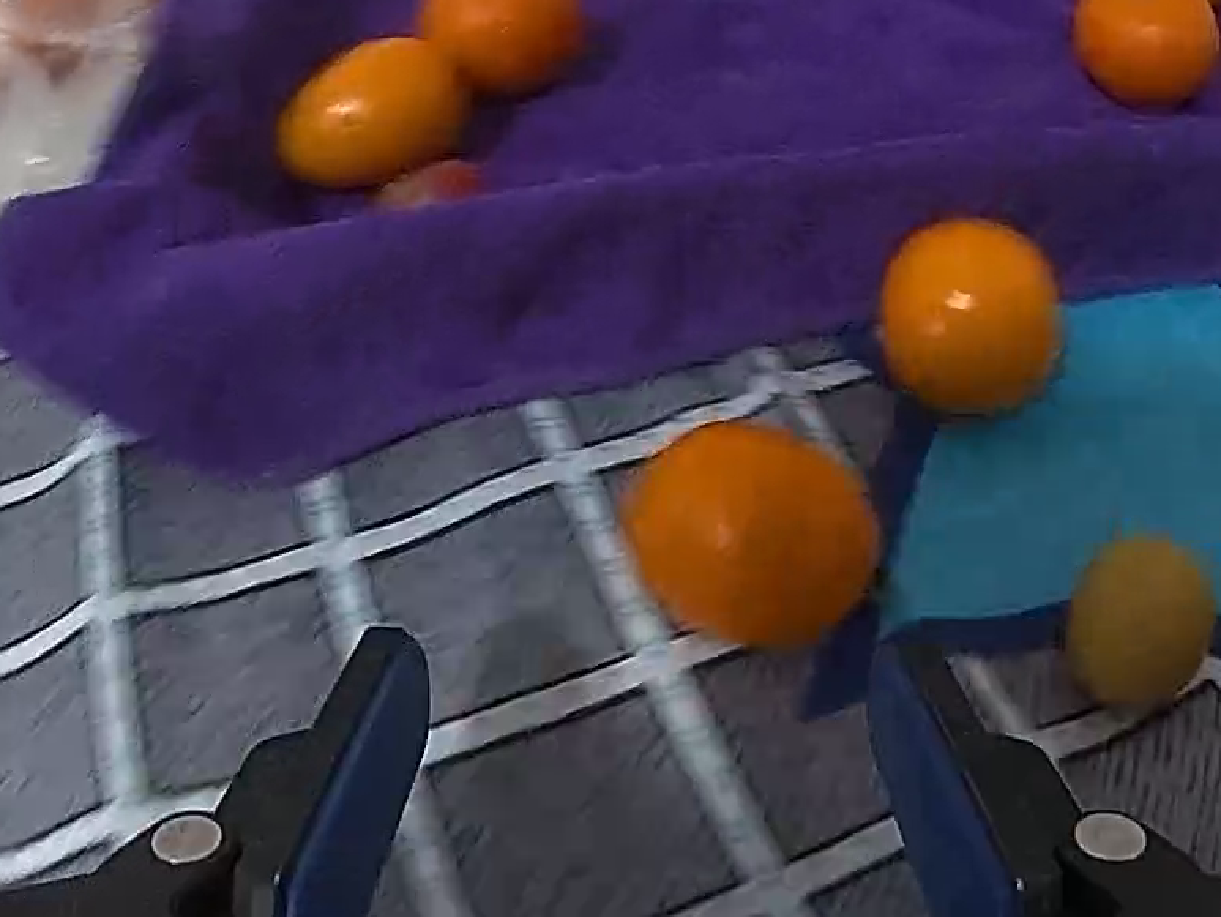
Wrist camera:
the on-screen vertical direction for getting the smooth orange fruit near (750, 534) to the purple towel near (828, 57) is up
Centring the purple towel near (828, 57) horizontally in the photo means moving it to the left.
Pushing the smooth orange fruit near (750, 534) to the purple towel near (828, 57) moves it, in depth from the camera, farther
